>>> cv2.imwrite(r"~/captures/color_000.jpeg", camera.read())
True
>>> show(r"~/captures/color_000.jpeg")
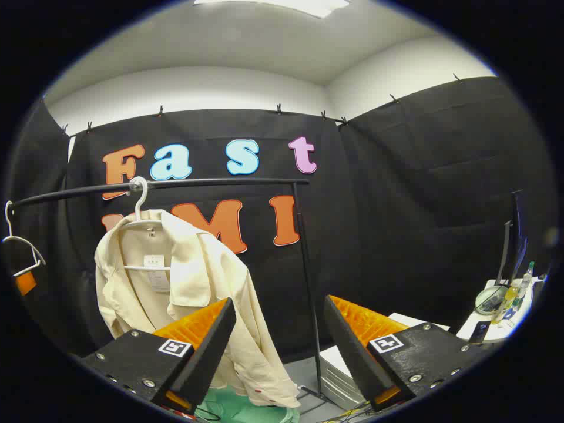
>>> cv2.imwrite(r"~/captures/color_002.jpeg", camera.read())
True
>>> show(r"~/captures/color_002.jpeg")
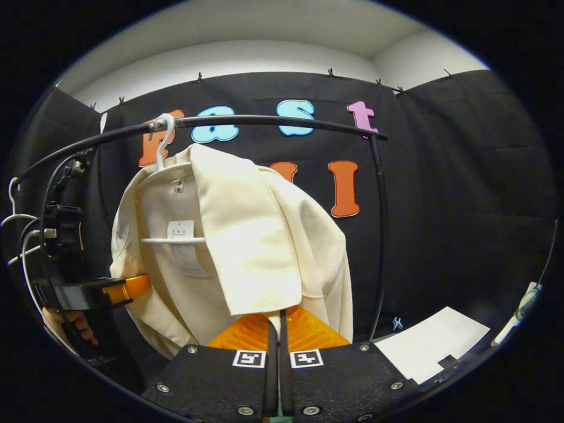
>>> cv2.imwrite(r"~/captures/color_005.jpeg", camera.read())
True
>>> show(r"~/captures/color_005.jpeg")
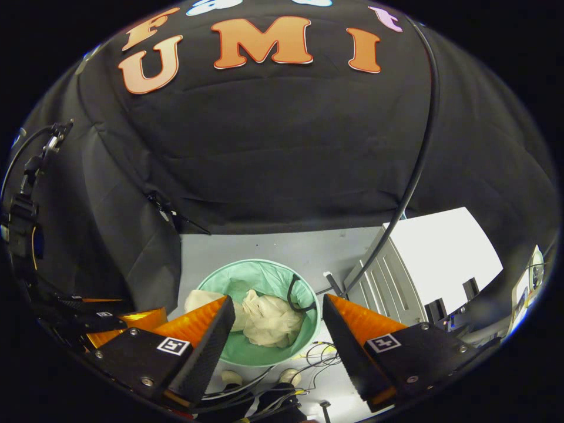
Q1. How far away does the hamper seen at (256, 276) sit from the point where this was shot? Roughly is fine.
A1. 63 cm or so.

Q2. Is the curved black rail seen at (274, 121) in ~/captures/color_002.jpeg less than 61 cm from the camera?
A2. yep

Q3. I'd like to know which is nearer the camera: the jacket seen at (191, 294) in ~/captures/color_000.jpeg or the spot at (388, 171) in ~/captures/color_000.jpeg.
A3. The jacket seen at (191, 294) in ~/captures/color_000.jpeg is the nearer one.

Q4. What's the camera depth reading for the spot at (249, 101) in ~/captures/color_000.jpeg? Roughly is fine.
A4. It's roughly 142 cm from the lens.

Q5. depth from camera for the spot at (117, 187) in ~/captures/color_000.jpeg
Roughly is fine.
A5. 26 cm.

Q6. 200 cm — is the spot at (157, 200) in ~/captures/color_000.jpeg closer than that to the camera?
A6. yep

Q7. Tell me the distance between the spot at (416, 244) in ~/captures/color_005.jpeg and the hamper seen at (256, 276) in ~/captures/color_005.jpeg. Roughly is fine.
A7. Approximately 56 cm.

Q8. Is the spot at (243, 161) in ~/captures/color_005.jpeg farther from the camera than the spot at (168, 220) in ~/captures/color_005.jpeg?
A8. nope

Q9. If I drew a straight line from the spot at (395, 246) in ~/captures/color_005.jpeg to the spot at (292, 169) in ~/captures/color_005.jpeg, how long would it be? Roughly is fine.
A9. Around 63 cm, point to point.

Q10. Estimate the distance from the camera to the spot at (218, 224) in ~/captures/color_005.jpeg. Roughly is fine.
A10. Around 119 cm.

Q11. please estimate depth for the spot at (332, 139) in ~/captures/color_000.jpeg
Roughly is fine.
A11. Around 130 cm.

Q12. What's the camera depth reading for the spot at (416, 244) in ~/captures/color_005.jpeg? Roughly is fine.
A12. Roughly 47 cm from the viewpoint.

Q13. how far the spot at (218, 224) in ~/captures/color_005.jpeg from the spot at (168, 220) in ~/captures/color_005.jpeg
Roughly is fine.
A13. It's about 36 cm.

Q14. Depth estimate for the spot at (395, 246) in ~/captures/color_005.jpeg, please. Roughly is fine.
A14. The camera is 47 cm from the spot at (395, 246) in ~/captures/color_005.jpeg.

